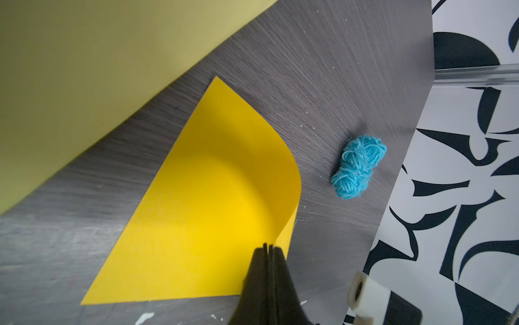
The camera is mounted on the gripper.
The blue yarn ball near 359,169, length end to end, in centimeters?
approximately 9.1 cm
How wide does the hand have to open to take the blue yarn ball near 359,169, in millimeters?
approximately 48 mm
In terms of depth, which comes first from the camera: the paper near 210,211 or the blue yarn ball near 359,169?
the paper
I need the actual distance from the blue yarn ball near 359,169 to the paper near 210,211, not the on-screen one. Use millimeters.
approximately 187 mm
